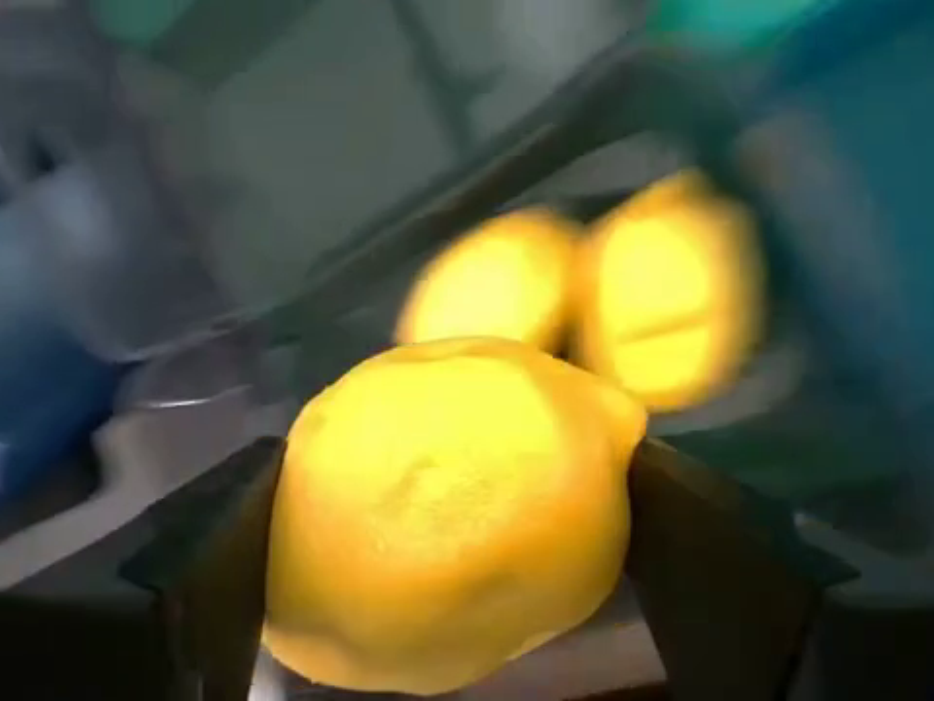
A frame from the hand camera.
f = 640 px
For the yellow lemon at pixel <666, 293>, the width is 5cm.
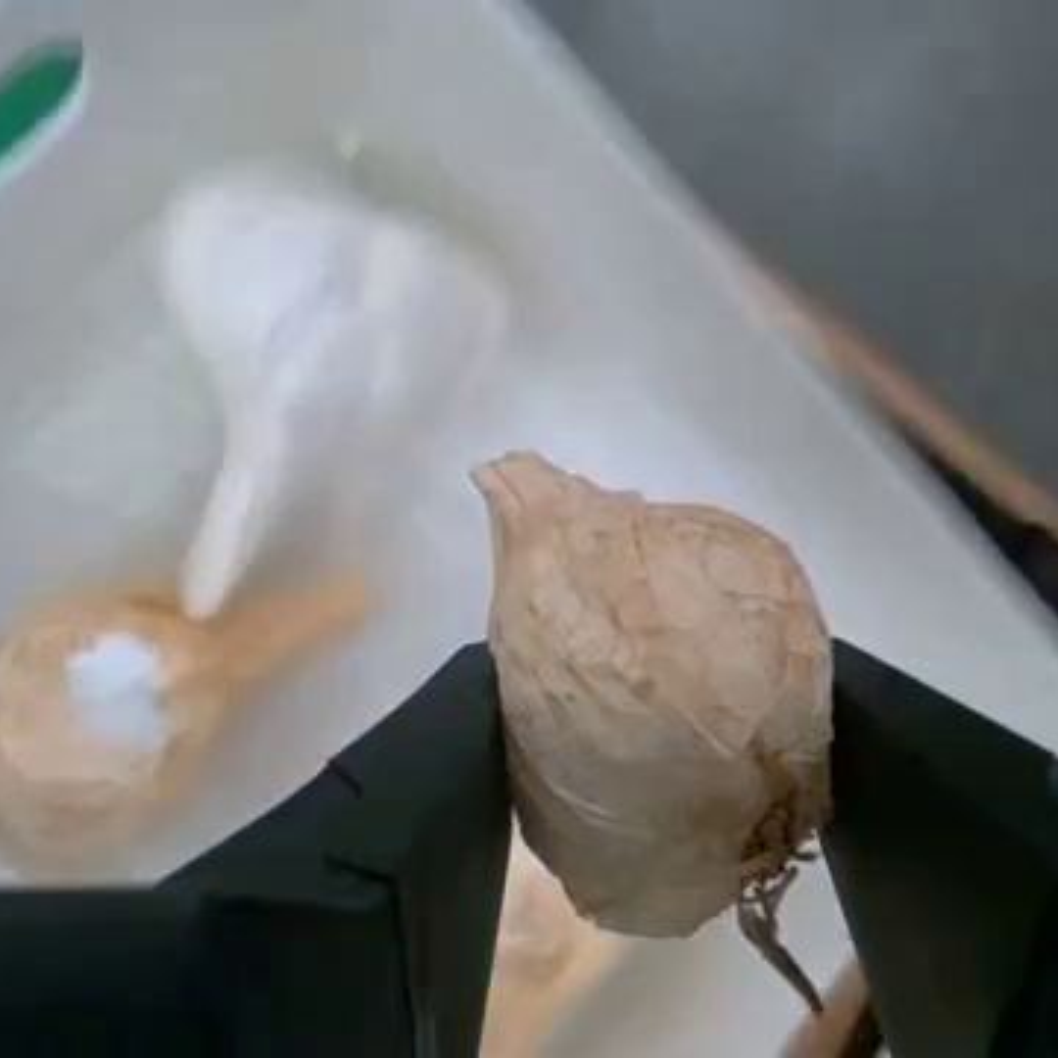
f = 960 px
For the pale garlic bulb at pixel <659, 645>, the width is 3cm.
